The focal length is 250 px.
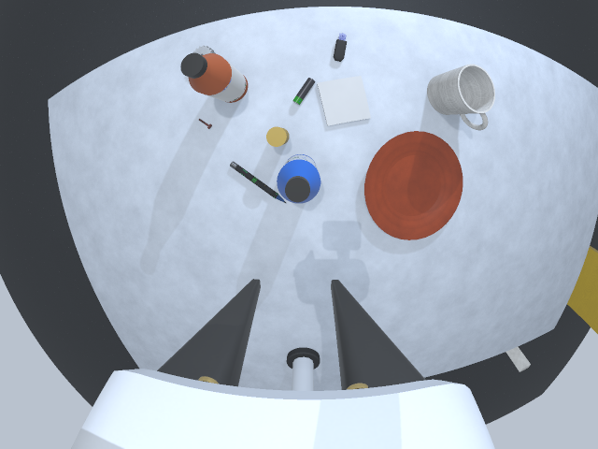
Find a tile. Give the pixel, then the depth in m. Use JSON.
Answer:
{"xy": [344, 100], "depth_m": 0.382}

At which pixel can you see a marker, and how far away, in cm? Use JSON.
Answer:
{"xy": [256, 181], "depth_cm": 43.3}

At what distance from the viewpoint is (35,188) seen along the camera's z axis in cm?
113.5

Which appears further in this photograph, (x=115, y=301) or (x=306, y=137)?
(x=115, y=301)

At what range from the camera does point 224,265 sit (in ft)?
1.67

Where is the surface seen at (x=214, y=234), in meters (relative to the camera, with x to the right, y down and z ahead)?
(-0.172, 0.020, 0.484)

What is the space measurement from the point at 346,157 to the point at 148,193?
40.9cm

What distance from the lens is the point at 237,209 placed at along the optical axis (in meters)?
0.46

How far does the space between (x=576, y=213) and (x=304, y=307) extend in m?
0.92

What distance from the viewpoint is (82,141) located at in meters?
0.41

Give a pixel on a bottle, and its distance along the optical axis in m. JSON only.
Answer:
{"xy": [298, 183], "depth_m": 0.287}

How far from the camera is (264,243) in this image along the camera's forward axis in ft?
1.60

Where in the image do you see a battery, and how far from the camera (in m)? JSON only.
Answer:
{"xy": [304, 91], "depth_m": 0.372}

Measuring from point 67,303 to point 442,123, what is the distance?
2882 mm

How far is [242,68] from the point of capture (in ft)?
1.21

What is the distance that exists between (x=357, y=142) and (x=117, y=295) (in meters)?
0.74

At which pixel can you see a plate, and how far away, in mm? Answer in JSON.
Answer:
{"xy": [413, 185], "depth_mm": 433}

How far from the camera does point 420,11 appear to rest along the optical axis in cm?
77.4

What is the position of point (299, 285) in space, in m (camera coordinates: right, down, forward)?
(0.001, 0.132, 0.522)

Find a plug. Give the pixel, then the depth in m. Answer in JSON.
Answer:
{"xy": [340, 48], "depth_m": 0.342}

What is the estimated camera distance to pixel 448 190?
1.398 ft

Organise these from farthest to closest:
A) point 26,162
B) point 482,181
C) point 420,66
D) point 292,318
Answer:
point 26,162, point 292,318, point 482,181, point 420,66

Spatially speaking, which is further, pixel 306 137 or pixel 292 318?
pixel 292 318
